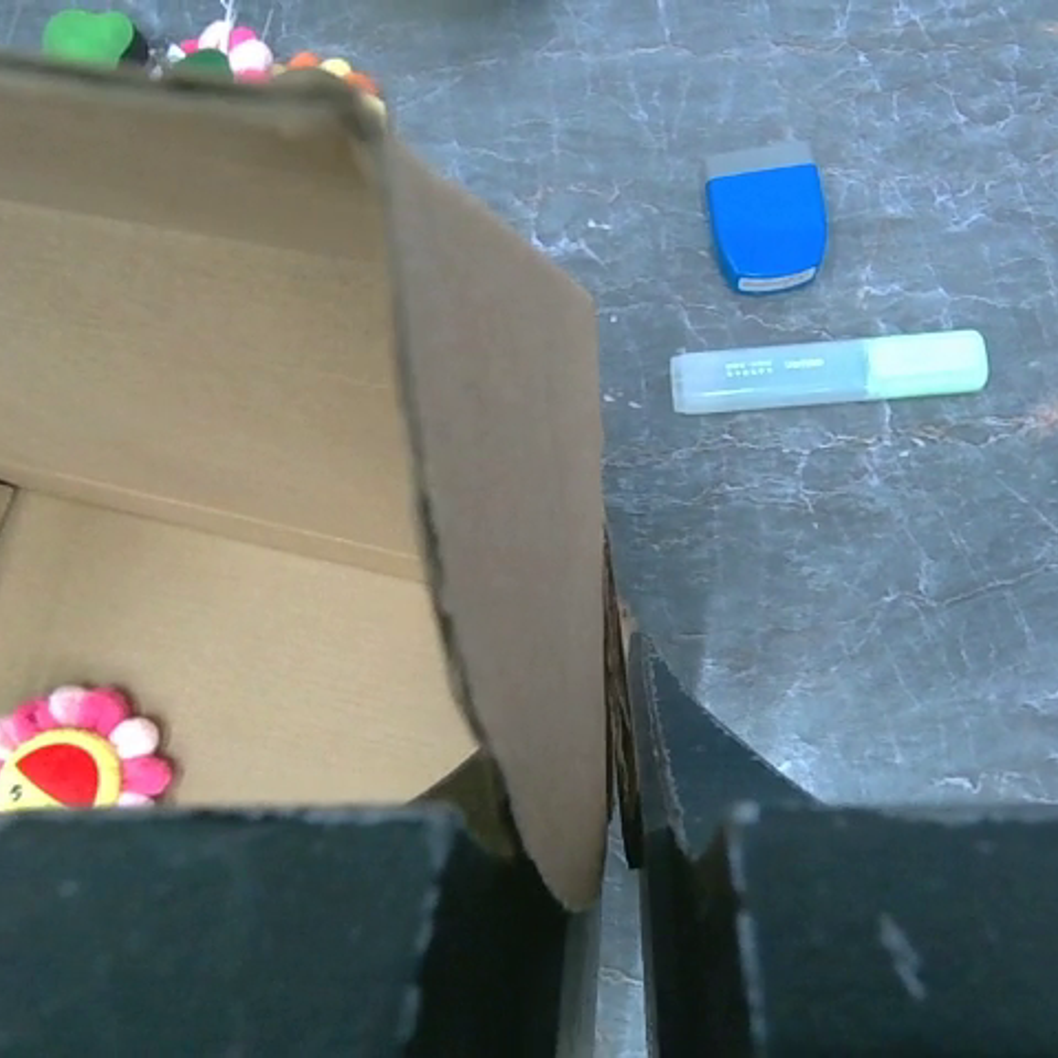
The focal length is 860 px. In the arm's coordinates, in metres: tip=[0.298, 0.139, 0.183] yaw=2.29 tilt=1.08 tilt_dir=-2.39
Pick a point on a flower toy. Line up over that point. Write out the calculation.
Flower toy: pixel (69, 750)
Where the gripper would land: (650, 687)
Gap right in the image ≈ -0.204 m
Gap up in the image ≈ -0.022 m
Image right, in the arm's axes = (cos(yaw), sin(yaw)) = (cos(2.29), sin(2.29)) = (-0.659, 0.752)
Image up, in the arm's axes = (-sin(yaw), cos(yaw)) = (-0.752, -0.659)
Move = gap right × image right + gap up × image up = -0.204 × (-0.659, 0.752) + (-0.022) × (-0.752, -0.659) = (0.151, -0.139) m
Goal = tip + move = (0.298, 0.139) + (0.151, -0.139) = (0.449, 0.000) m
Distance to move = √(0.151² + (-0.139)²) = 0.205 m
Lined up before the move (within 0.02 m)? 0.205 ≥ 0.02, so no
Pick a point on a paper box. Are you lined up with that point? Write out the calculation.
Paper box: pixel (153, 527)
Where the gripper would land: (650, 687)
Gap right in the image ≈ -0.191 m
Gap up in the image ≈ 0.061 m
Image right, in the arm's axes = (cos(yaw), sin(yaw)) = (cos(2.29), sin(2.29)) = (-0.659, 0.752)
Image up, in the arm's axes = (-sin(yaw), cos(yaw)) = (-0.752, -0.659)
Move = gap right × image right + gap up × image up = -0.191 × (-0.659, 0.752) + 0.061 × (-0.752, -0.659) = (0.080, -0.184) m
Goal = tip + move = (0.298, 0.139) + (0.080, -0.184) = (0.378, -0.045) m
Distance to move = √(0.080² + (-0.184)²) = 0.201 m
Lined up (within 0.02 m)? 0.201 ≥ 0.02, so no
